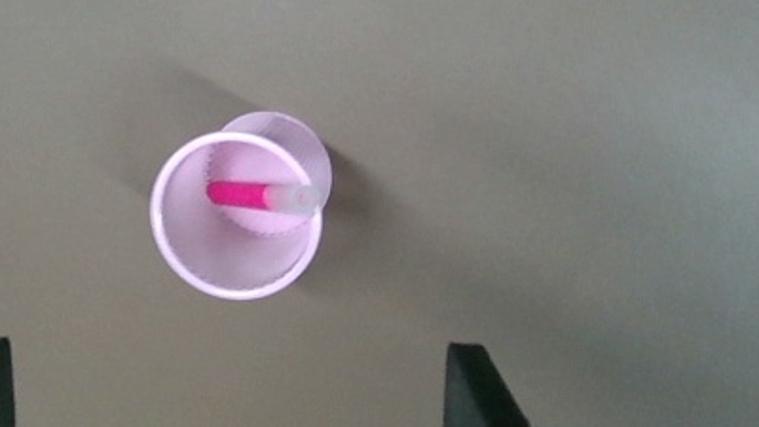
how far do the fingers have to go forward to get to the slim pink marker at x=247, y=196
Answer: It's 24.4 centimeters.
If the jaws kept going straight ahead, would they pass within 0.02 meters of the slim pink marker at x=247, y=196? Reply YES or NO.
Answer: YES
